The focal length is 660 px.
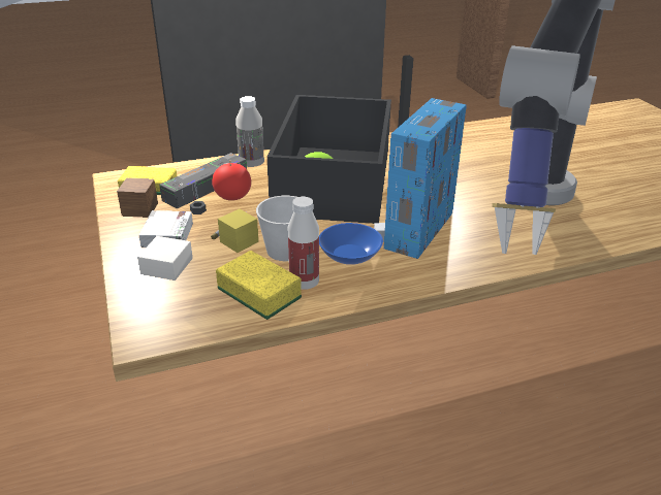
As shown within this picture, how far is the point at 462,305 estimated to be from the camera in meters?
1.966

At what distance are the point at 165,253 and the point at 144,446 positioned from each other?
0.679 meters

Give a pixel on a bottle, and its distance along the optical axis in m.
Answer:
(250, 133), 1.335 m

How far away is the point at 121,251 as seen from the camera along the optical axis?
1.113 m

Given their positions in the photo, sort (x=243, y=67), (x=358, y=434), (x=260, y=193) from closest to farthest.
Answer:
(x=260, y=193), (x=358, y=434), (x=243, y=67)

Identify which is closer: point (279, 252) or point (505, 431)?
point (279, 252)

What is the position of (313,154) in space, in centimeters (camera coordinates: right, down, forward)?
(-3.2, -17.4, 123.3)

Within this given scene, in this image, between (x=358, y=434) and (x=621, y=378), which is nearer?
(x=358, y=434)

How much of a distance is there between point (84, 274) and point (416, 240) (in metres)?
1.358

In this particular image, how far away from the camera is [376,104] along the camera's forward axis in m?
1.375

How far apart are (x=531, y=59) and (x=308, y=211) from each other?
14.83 inches

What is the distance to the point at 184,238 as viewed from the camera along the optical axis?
1127 millimetres

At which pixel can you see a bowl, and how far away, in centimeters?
(350, 242), 112.9 centimeters

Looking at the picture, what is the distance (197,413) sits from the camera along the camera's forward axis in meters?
1.611

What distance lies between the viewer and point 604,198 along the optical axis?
4.188ft

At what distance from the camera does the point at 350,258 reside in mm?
1045

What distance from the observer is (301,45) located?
2.532 m

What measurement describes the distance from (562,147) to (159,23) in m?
1.626

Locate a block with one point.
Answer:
(137, 197)

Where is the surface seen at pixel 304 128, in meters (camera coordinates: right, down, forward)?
(-0.057, -0.257, 1.425)
